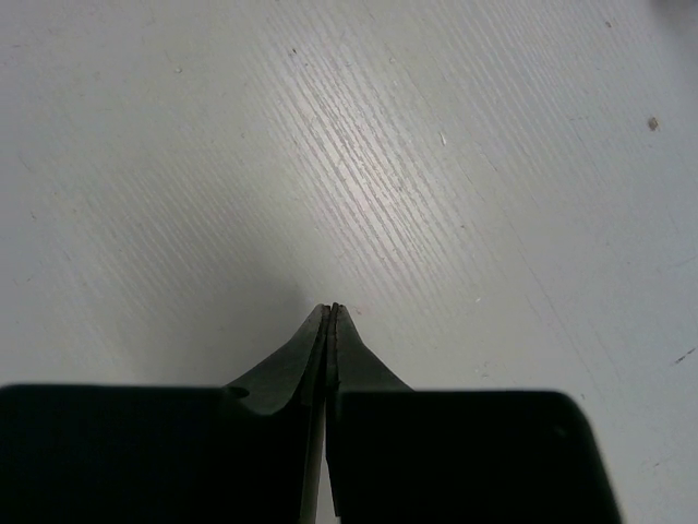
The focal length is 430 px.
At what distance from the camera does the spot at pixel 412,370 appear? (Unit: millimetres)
220 mm

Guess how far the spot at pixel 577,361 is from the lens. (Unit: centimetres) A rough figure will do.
23 cm

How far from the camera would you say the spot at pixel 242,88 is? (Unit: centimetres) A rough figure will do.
20 cm

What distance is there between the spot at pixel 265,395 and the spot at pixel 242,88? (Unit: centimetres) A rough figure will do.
17 cm

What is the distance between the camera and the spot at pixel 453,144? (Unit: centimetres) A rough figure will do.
21 cm

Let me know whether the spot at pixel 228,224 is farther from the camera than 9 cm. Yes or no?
Yes

